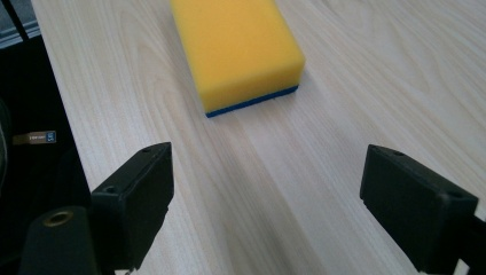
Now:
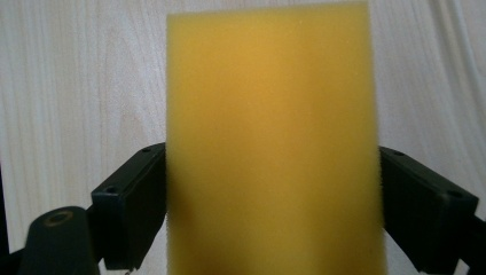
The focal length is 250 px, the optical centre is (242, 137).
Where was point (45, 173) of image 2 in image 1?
[91, 88]
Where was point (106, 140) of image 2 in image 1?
[129, 61]
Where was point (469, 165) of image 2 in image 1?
[329, 20]
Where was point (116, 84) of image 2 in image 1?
[129, 33]
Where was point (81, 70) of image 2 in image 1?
[106, 32]
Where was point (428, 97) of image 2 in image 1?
[298, 0]
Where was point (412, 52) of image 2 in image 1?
out of view
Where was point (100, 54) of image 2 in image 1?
[116, 22]
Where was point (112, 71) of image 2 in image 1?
[126, 28]
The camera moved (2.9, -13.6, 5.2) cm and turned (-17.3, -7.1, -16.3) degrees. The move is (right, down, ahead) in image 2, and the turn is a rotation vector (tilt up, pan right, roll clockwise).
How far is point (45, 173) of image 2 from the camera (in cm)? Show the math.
Same point in image 1: (91, 88)
Lens distortion: small
With the camera's turn undone = (91, 88) rotated by (17.3, 7.1, 16.3) degrees = (145, -32)
Shift in y = -32 - 173 = -205 px
Pixels from centre = -32 - 137 = -169 px
Depth = (focal length * move down - pixels from centre * move ahead) / shift = (250 * (-13.6) - (-169) * 5.2) / (-205) = (-3400 - (-878.8)) / (-205) = -2521.2 / (-205) = 12.3 cm
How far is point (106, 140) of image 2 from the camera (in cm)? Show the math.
Same point in image 1: (129, 61)
Lens distortion: small
With the camera's turn undone = (129, 61) rotated by (17.3, 7.1, 16.3) degrees = (189, -56)
Shift in y = -56 - 140 = -196 px
Pixels from centre = -56 - 137 = -193 px
Depth = (focal length * move down - pixels from centre * move ahead) / shift = (250 * (-13.6) - (-193) * 5.2) / (-196) = (-3400 - (-1003.6)) / (-196) = -2396.4 / (-196) = 12.2 cm
